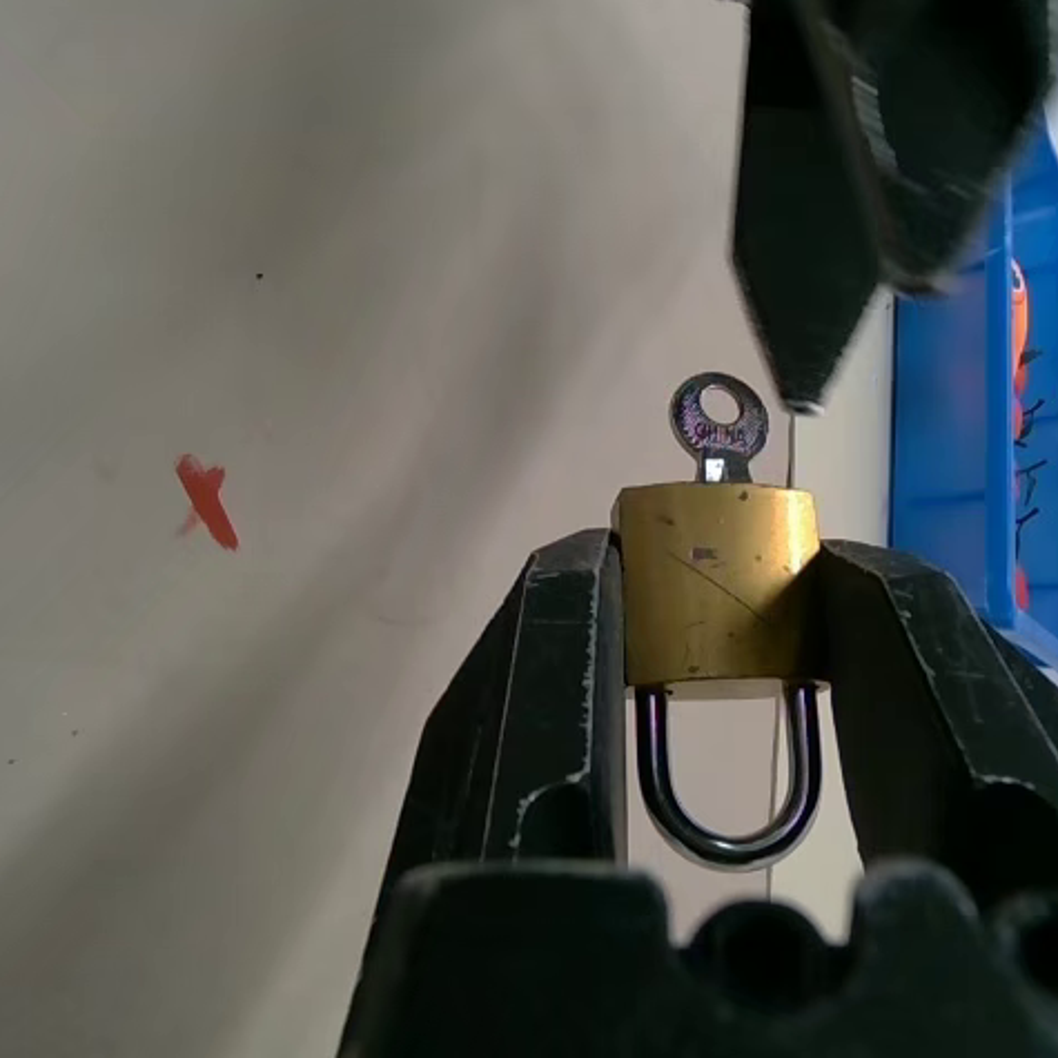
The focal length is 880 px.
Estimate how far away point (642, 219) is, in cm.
26.8
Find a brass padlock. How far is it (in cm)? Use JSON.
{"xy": [716, 584], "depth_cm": 9.8}
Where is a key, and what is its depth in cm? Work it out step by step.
Location: (716, 424)
Endpoints: (671, 427), (769, 427)
Apparent size = 769 − 671 = 98 px
Physical size ≈ 1.3 cm
Depth = focal length × physical size ÷ apparent size = 880 × 1.3 ÷ 98 = 11.7 cm
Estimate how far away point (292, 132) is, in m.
0.165
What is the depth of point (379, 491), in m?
0.175
